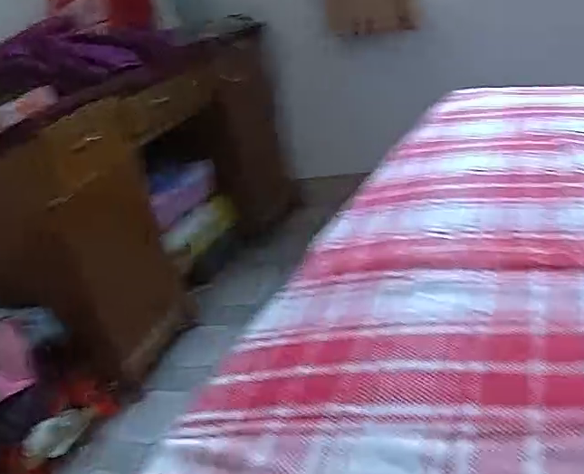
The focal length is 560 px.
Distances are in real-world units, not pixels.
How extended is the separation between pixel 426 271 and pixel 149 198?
3.819 ft

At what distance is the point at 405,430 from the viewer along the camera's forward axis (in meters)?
0.30

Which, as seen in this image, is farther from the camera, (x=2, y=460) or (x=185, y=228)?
(x=185, y=228)

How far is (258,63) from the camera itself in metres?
1.95

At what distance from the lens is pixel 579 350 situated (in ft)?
1.04

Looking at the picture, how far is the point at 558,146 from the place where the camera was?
0.67 m

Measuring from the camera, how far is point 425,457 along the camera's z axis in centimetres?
27.7

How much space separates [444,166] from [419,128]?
211 mm

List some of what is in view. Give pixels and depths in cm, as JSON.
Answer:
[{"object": "brown wooden desk", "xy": [96, 199], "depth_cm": 133.1}]

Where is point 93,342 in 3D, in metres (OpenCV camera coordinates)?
(-0.533, 0.245, 1.391)

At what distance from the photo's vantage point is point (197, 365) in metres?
1.44

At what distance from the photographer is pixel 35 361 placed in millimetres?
1318

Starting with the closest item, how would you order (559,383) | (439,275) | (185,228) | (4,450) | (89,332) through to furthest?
1. (559,383)
2. (439,275)
3. (4,450)
4. (89,332)
5. (185,228)

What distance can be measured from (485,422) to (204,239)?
1.58 meters

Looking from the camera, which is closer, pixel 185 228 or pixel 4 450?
pixel 4 450

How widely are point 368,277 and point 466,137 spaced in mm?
394

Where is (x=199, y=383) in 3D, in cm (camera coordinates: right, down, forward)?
(-24.4, 35.6, 137.2)

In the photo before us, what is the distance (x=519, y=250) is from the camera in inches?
17.83
